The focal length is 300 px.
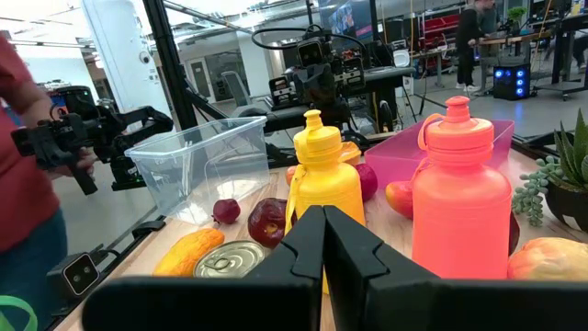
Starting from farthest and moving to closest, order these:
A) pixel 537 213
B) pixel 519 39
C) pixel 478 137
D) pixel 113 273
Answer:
pixel 519 39
pixel 113 273
pixel 537 213
pixel 478 137

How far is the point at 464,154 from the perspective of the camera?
0.22m

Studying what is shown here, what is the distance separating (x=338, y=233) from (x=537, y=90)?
5.50 metres

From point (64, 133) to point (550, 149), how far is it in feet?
3.19

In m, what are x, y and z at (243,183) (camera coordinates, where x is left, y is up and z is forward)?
(0.106, -0.034, 0.629)

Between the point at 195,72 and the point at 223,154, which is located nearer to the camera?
the point at 223,154

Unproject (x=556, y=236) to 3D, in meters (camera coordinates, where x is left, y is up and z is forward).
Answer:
(-0.312, -0.083, 0.354)

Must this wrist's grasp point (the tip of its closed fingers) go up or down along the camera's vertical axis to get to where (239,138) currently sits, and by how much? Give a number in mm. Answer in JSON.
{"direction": "up", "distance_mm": 76}

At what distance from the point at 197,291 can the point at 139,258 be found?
1.724ft

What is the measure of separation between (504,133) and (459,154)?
0.43 m

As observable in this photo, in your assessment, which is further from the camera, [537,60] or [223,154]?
[537,60]

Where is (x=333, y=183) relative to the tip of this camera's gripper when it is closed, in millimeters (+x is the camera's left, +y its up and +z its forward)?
(-27, 3, 176)

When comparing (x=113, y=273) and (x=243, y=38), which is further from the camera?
(x=243, y=38)

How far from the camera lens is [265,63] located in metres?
4.94

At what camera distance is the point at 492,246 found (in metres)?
0.23

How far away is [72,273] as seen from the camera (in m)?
0.40

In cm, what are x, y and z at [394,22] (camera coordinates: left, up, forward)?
(-169.6, 244.4, 502.9)

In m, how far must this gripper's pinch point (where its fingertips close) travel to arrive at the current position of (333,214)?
0.01

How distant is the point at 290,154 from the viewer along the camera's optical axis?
78.0 centimetres

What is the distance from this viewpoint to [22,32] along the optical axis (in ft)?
12.46

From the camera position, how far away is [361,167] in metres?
0.53

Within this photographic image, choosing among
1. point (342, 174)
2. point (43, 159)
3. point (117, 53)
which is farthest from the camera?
point (117, 53)

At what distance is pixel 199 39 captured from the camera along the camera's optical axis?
186.59 inches

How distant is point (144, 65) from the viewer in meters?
3.93

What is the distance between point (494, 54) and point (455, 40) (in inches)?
25.06

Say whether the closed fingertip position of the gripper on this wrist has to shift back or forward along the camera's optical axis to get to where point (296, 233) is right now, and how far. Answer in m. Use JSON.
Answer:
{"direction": "back", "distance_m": 0.029}

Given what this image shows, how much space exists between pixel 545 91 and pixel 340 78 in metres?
5.07
